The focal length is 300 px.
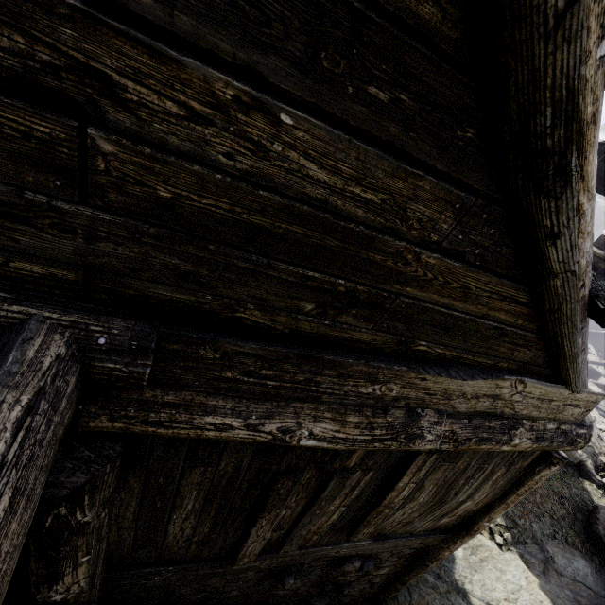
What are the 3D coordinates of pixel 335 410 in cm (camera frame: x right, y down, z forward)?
(23, 75, 209)

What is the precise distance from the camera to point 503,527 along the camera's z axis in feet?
27.5

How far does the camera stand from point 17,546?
1.00 metres

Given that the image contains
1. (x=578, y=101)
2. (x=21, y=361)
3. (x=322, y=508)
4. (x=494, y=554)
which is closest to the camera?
(x=578, y=101)

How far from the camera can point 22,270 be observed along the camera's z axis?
1.27 metres

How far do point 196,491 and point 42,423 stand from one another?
166cm

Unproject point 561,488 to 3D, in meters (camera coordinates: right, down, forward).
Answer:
(8.77, 6.30, 10.27)

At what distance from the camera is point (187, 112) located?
3.19 feet

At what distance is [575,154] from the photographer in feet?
3.66

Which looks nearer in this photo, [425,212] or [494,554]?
[425,212]

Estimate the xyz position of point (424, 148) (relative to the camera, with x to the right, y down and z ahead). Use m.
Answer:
(0.47, -0.59, 1.15)

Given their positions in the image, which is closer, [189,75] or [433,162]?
[189,75]

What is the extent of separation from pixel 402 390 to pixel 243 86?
200 cm

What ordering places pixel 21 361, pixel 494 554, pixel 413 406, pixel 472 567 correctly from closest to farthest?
pixel 21 361
pixel 413 406
pixel 472 567
pixel 494 554

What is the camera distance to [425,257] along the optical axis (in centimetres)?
152

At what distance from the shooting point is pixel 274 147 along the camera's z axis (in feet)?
3.53

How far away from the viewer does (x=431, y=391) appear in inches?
87.3

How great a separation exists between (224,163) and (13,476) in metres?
1.27

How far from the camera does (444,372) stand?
218 cm

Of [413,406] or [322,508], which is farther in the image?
[322,508]

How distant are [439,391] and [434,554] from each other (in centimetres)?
413

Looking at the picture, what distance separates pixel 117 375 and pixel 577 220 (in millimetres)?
2262

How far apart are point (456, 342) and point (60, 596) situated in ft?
10.9
